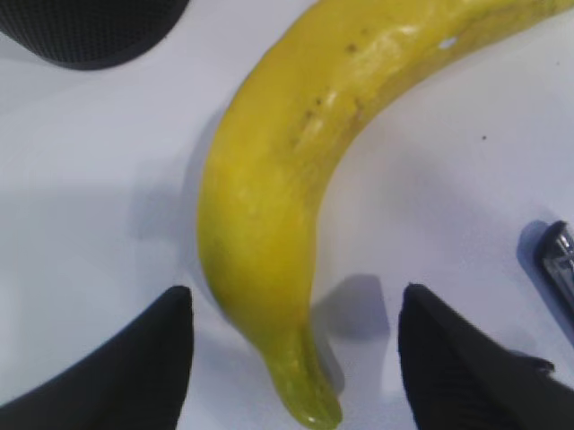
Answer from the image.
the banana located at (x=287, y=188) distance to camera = 11.1 centimeters
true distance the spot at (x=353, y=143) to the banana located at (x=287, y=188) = 4.4 centimeters
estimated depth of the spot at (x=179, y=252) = 14.9 centimeters
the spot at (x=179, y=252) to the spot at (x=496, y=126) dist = 11.0 centimeters
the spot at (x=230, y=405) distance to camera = 13.8 centimeters
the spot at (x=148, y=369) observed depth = 8.7 centimeters
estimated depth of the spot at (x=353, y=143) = 14.6 centimeters
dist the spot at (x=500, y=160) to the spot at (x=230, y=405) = 11.3 centimeters
